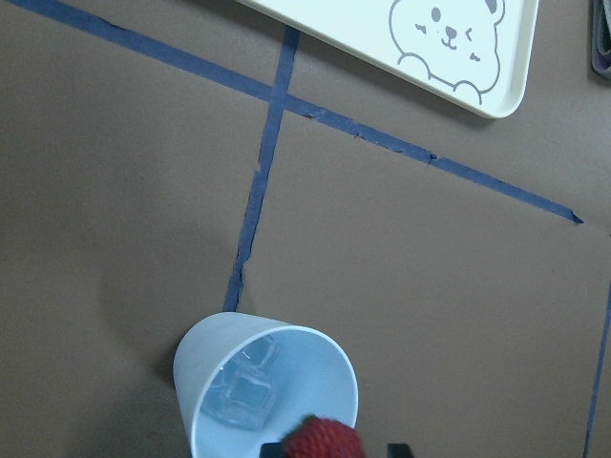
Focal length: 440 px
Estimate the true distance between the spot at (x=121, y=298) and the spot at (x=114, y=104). 9.9 centimeters
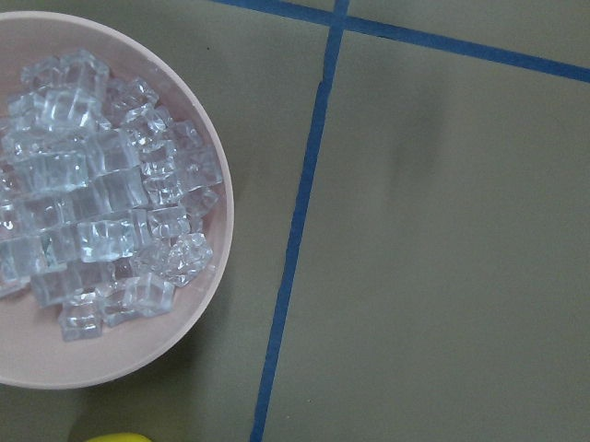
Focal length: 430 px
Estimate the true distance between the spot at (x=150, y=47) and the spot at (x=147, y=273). 16.2 centimeters
